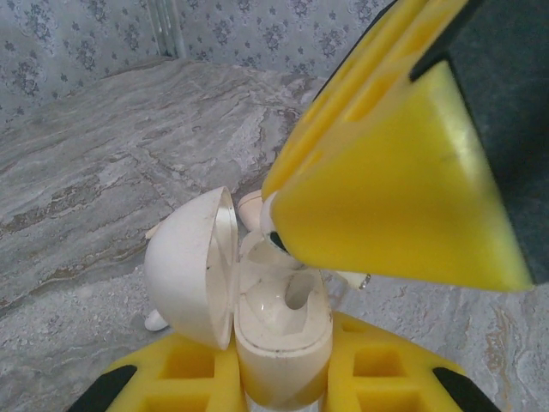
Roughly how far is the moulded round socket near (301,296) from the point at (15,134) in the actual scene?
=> 52.5 centimetres
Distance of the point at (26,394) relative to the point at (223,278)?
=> 22.3 centimetres
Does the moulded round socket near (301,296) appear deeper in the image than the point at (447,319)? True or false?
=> False
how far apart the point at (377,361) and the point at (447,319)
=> 20.3 centimetres
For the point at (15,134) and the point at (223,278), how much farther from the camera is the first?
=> 37.8 centimetres
